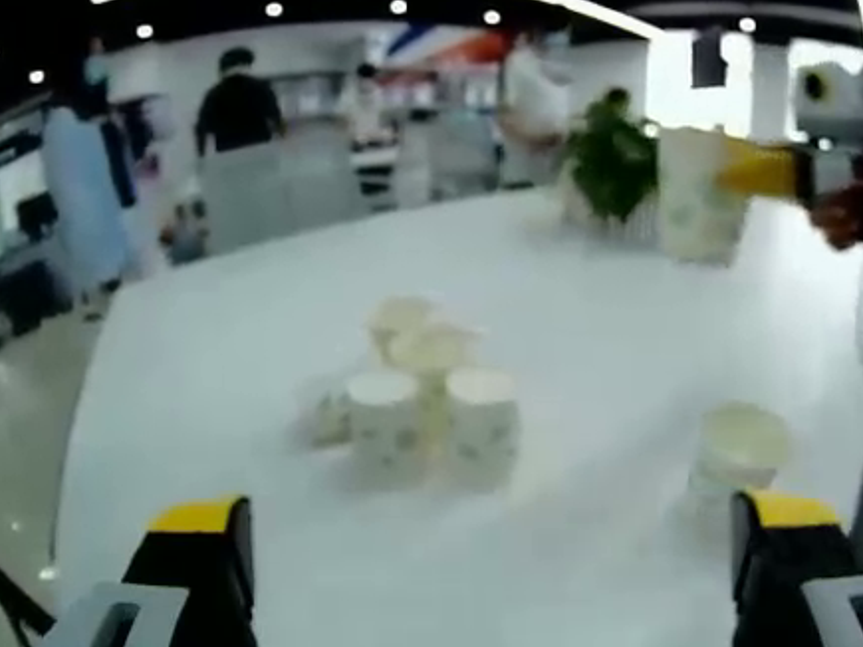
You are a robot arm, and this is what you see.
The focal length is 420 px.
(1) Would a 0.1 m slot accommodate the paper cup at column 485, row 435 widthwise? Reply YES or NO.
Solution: YES
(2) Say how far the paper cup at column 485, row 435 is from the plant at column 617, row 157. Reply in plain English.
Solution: Just about 0.662 m.
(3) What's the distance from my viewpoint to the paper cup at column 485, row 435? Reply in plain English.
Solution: Maybe 0.287 m.
